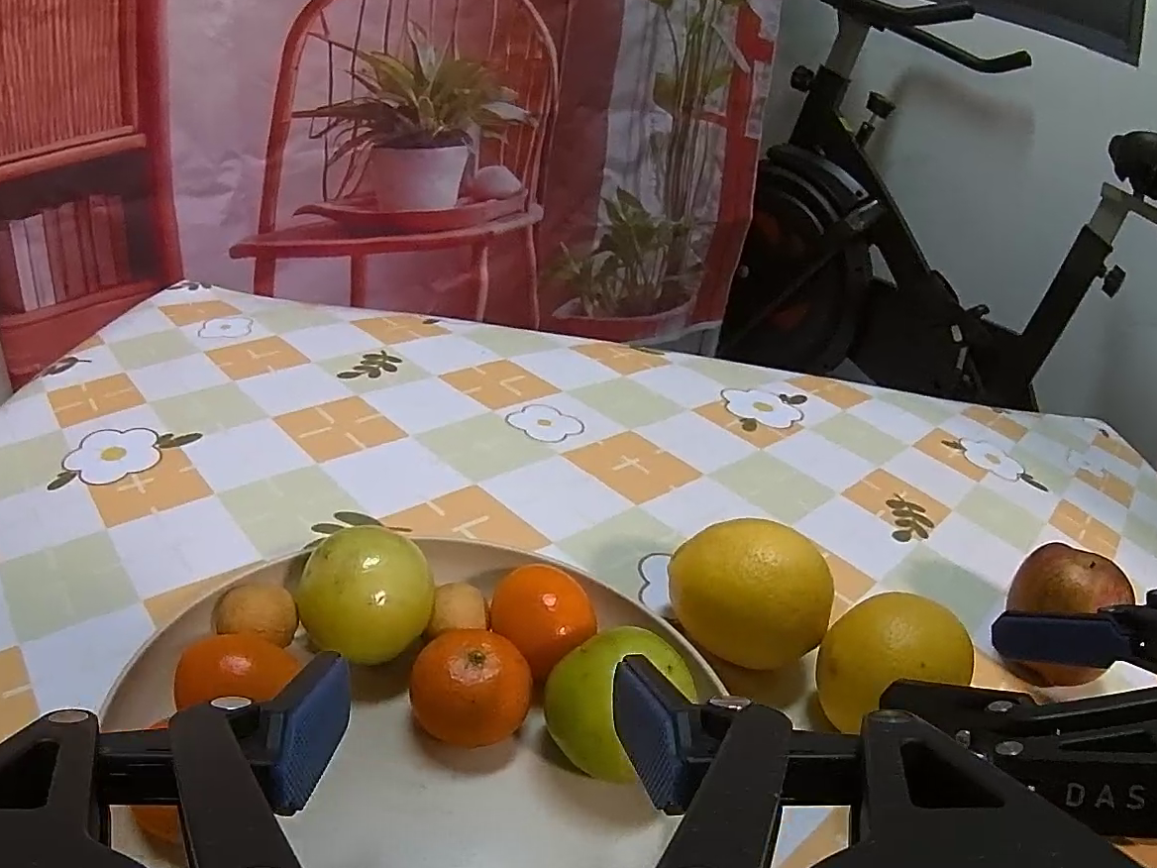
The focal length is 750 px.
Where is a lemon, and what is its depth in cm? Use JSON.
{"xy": [748, 583], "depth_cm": 24.7}
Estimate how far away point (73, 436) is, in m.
0.372
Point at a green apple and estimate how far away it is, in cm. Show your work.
Pixel: (363, 596)
Opposite edges: (303, 570), (428, 617)
Apparent size = √((428 − 303)² + (617 − 570)²) = 134 px
True size ≈ 4.4 cm
Depth = focal length × true size / apparent size = 750 × 4.4 / 134 = 24.6 cm
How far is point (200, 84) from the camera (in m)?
0.655
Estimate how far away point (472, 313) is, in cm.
103.6
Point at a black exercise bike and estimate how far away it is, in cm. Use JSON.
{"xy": [808, 305], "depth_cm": 132.4}
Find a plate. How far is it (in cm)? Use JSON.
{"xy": [401, 802], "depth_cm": 21.1}
